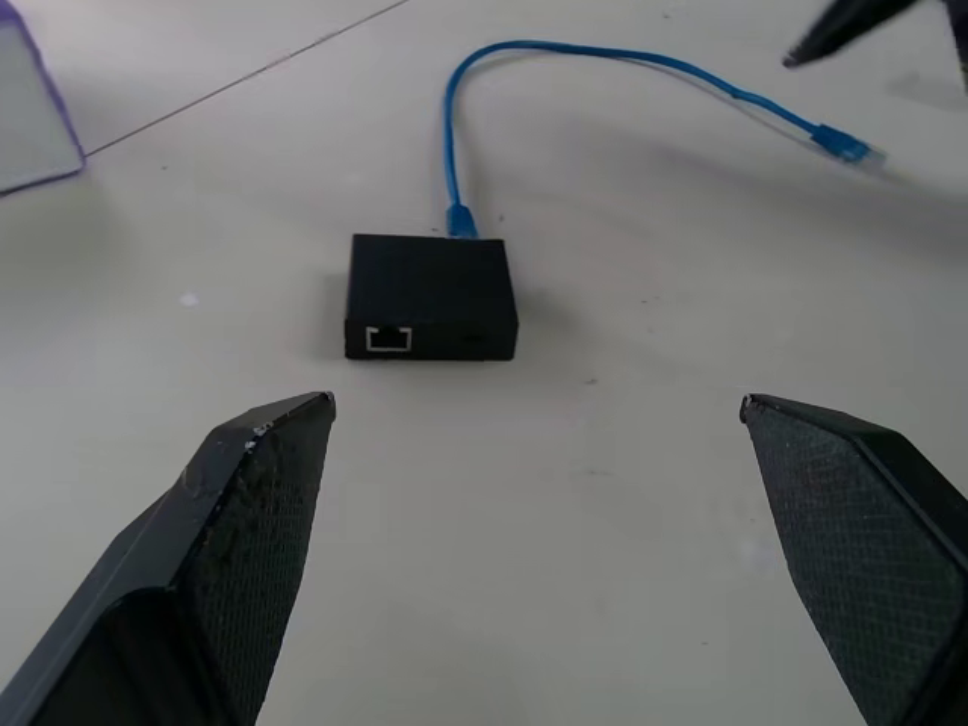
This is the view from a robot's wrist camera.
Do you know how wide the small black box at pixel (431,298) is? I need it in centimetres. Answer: Around 5.0 centimetres across.
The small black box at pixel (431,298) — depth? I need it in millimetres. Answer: It's roughly 181 millimetres from the lens.
